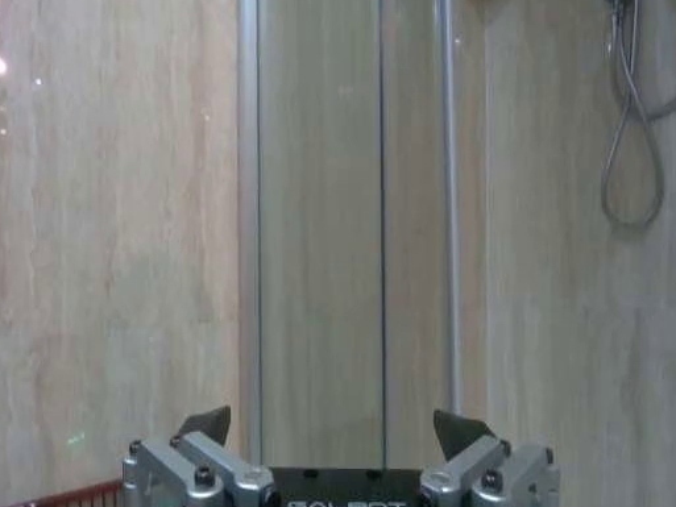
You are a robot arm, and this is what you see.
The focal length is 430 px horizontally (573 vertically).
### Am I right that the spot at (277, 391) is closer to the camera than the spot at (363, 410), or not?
yes

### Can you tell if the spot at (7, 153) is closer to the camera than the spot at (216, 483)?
no

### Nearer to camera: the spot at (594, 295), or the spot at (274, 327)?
the spot at (274, 327)

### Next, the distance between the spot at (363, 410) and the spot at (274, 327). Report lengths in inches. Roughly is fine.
approximately 11 inches

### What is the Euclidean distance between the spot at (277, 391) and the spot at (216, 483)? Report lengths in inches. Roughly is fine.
approximately 29 inches

